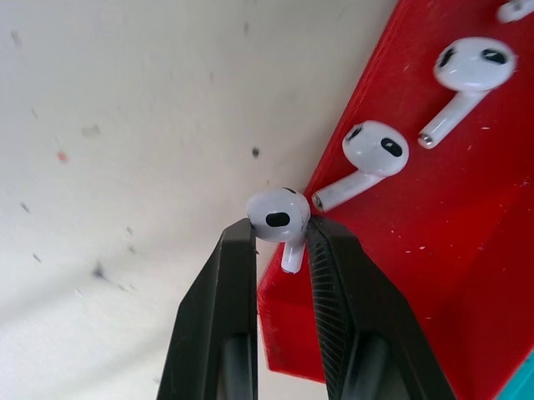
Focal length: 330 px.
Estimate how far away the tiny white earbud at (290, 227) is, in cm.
9.7
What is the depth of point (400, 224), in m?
0.127
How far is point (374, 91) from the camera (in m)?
0.107
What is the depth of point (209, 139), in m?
0.116
